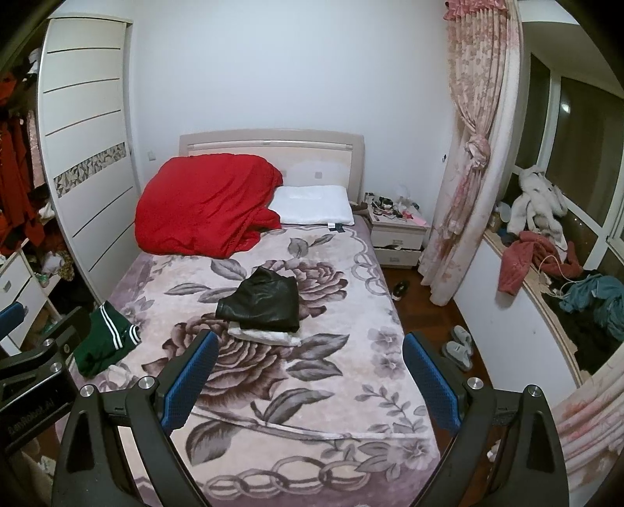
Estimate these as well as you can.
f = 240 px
Q: Let me know the depth of the nightstand at pixel (397, 233). (in centimetres)
A: 167.0
Q: What's the spatial distance between the folded black garment at pixel (263, 298) and the nightstand at pixel (397, 233), in centimetres?
A: 122.0
Q: How far does the point at (334, 66) lie from the point of view of this shot, in centimetres?
A: 121.4
Q: Find the depth of the point at (371, 109). (in centimetres)
A: 140.5
Q: Camera distance of the folded black garment at pixel (263, 298), in centimetres?
A: 81.2
Q: which is nearer, the bed at pixel (351, 351) or the point at (172, 197)
A: bed at pixel (351, 351)
